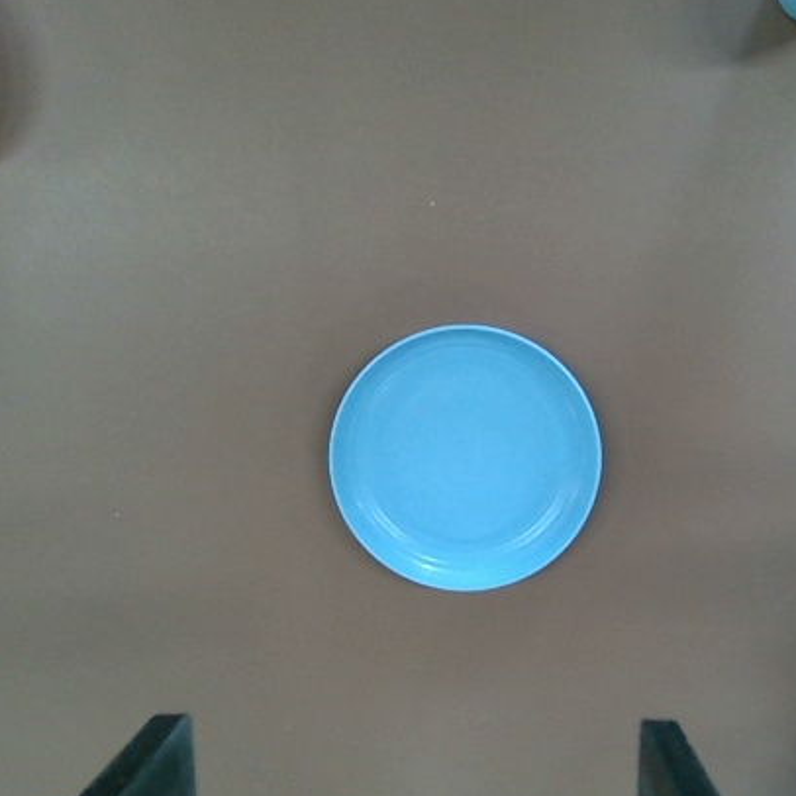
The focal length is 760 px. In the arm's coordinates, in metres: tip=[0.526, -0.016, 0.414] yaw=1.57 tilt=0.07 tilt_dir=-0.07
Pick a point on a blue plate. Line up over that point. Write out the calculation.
Blue plate: pixel (465, 459)
Going straight down, the gripper lands at: (456, 438)
Offset right in the image ≈ 0.007 m
Offset up in the image ≈ -0.016 m
Image right, in the arm's axes = (cos(yaw), sin(yaw)) = (cos(1.57), sin(1.57)) = (0.001, 1.000)
Image up, in the arm's axes = (-sin(yaw), cos(yaw)) = (-1.000, 0.001)
Move = offset right × image right + offset up × image up = 0.007 × (0.001, 1.000) + (-0.016) × (-1.000, 0.001) = (0.016, 0.007) m
Target = tip + move = (0.526, -0.016) + (0.016, 0.007) = (0.542, -0.009) m
Length of the move = √(0.016² + 0.007²) = 0.017 m
Lined up to begin with (within 0.02 m)? 0.017 < 0.02, so yes
